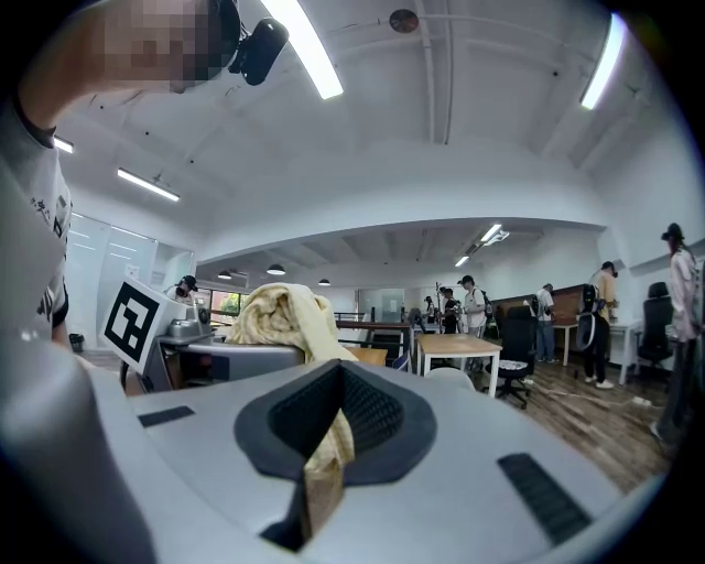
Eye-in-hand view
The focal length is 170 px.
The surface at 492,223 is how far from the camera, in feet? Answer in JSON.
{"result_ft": 4.8}

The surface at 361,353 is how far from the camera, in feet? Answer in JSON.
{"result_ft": 4.3}

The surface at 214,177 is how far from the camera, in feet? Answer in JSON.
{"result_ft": 7.6}

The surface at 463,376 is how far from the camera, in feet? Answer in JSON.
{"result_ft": 2.3}

